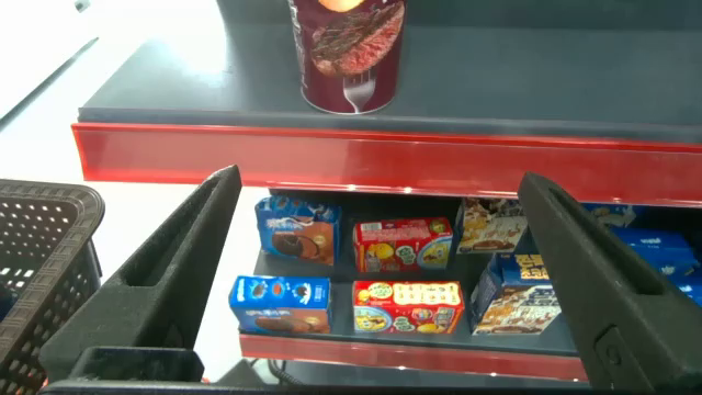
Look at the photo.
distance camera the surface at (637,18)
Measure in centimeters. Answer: around 31.0 cm
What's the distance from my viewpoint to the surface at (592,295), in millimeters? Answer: around 86 mm
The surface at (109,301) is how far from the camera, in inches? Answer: around 2.9 in
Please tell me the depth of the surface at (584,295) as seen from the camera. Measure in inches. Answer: around 3.5 in
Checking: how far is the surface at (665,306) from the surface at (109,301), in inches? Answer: around 4.6 in
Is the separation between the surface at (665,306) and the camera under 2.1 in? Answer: no
